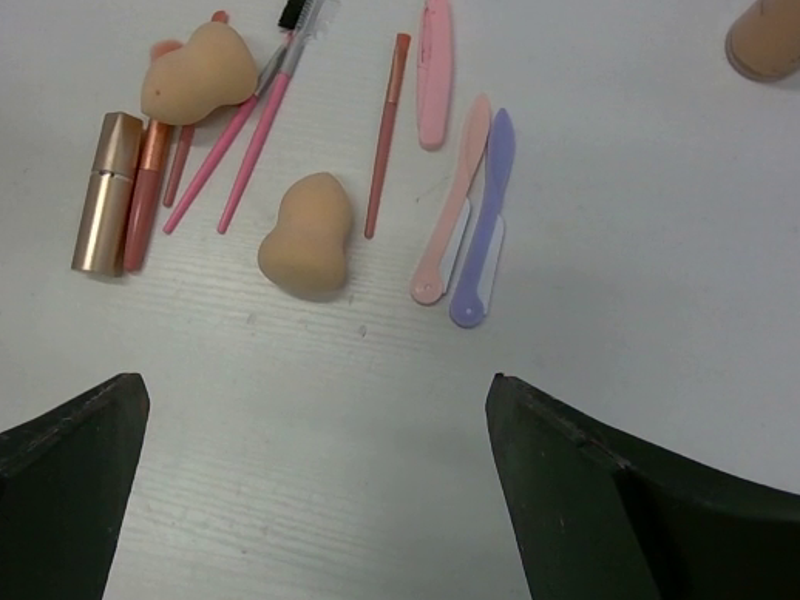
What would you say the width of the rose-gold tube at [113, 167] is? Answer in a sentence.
I'd estimate 0.020 m.
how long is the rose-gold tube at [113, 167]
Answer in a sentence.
That's around 0.078 m.
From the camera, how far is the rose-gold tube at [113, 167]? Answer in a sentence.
It's about 0.290 m away.
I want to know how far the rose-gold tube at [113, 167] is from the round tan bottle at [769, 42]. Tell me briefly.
Roughly 0.298 m.
